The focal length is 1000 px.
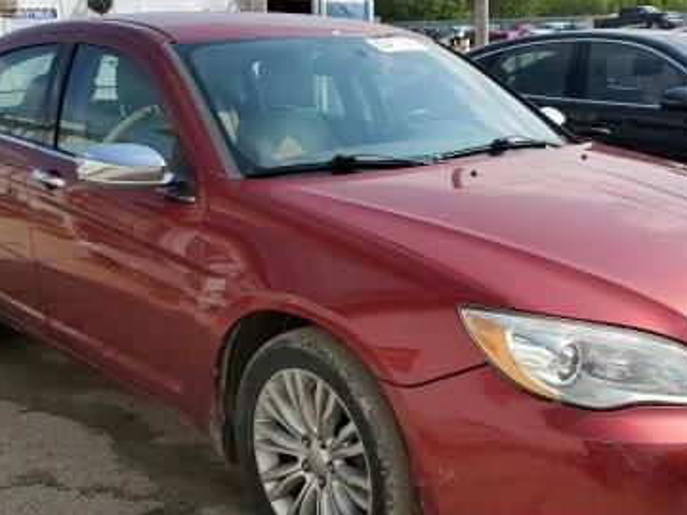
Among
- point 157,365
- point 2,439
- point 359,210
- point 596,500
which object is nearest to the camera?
point 596,500

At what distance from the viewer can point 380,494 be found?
261 centimetres

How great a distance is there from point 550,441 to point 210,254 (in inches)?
51.7

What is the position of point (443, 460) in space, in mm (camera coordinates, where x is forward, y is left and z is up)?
(2447, -248, -503)

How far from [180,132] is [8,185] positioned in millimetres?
1267

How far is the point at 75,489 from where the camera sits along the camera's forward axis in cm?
363

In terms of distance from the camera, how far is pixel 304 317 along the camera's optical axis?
2806 mm

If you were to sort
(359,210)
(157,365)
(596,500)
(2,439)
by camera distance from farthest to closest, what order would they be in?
(2,439) → (157,365) → (359,210) → (596,500)

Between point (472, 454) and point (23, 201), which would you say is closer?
point (472, 454)

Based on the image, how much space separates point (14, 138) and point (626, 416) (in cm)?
310

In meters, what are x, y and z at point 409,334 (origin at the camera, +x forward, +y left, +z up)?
(2.51, -0.17, -0.20)

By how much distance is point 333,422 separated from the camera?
280cm

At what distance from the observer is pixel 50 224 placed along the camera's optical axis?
13.1ft

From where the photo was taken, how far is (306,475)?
2.91 metres

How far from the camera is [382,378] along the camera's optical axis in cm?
256

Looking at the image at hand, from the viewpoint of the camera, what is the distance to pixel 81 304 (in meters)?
3.88

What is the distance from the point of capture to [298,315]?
2.83m

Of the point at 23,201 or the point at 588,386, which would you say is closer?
the point at 588,386

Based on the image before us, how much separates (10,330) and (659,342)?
3877 millimetres

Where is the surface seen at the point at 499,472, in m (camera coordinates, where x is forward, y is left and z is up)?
(2.36, -0.37, -0.51)

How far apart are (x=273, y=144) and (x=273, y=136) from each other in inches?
1.7

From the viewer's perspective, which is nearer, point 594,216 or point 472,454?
point 472,454

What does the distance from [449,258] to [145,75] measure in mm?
1578
